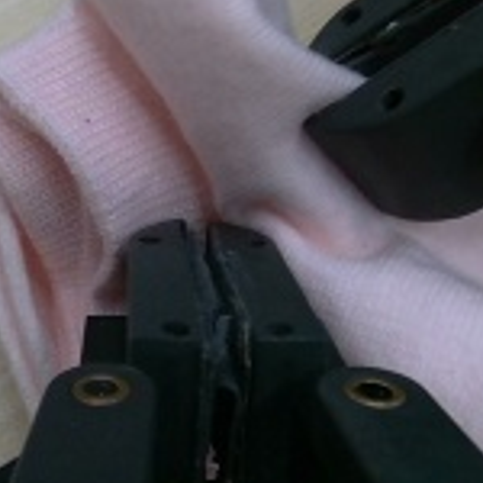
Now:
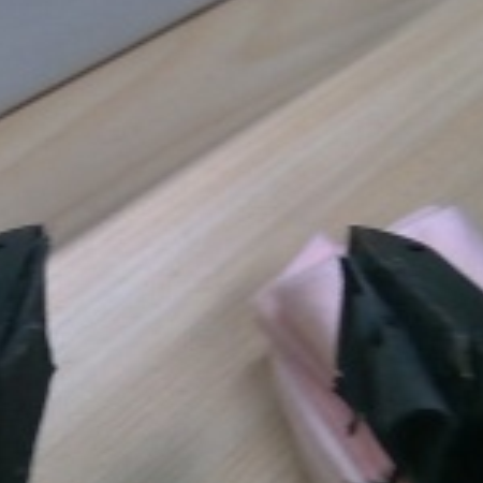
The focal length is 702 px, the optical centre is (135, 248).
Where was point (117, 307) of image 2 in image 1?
out of view
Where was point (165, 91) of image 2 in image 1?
out of view
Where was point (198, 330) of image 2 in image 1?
out of view
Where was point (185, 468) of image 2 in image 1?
out of view
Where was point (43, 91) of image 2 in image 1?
out of view
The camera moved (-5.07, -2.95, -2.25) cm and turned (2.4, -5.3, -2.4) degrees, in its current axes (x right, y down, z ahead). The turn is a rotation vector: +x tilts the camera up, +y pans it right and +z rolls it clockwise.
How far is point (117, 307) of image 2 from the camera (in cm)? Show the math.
Match in image 1: out of view, so can't triangulate
Estimated depth ≈ 15.8 cm
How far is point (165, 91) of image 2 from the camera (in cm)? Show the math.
Match in image 1: out of view, so can't triangulate
Estimated depth ≈ 19.8 cm
